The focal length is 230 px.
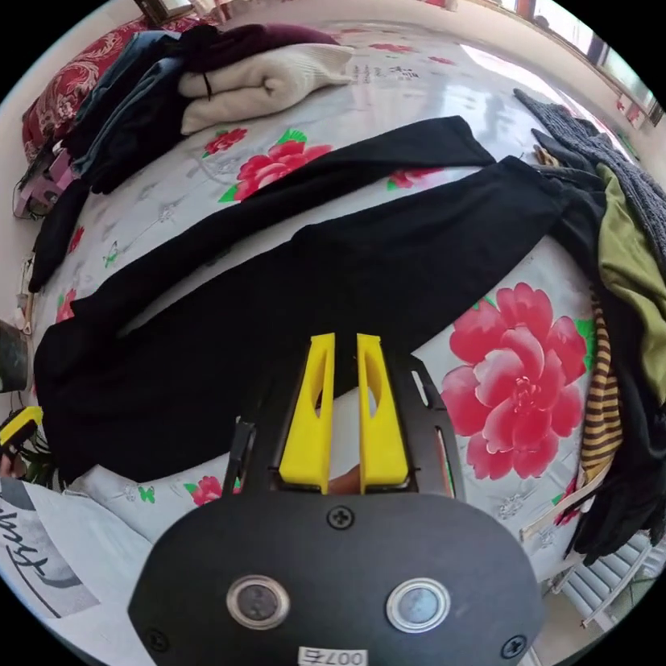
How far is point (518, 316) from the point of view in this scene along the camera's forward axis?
0.698 ft

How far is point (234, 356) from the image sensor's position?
0.238 meters

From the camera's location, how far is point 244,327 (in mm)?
242

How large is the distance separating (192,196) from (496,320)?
48.4 cm

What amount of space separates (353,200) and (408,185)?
8.0cm

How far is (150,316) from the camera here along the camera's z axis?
26.3 cm

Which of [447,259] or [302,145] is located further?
[302,145]

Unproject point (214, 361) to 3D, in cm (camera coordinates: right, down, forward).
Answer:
(-13.6, 3.3, 23.8)

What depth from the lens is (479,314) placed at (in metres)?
0.219

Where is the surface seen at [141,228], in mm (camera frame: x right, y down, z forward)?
(-363, -204, 310)

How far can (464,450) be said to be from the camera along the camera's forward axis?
19.5 centimetres

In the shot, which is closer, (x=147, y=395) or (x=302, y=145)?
(x=147, y=395)

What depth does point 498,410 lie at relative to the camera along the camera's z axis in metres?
0.198

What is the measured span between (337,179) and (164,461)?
443 millimetres

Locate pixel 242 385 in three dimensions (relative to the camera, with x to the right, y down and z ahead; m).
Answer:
(-0.099, 0.057, 0.233)

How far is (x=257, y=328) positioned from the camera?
0.240m

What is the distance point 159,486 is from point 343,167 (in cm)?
51.6

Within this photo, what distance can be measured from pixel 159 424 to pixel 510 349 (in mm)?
443

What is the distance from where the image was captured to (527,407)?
7.60 inches

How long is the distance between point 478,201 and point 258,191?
30.4cm
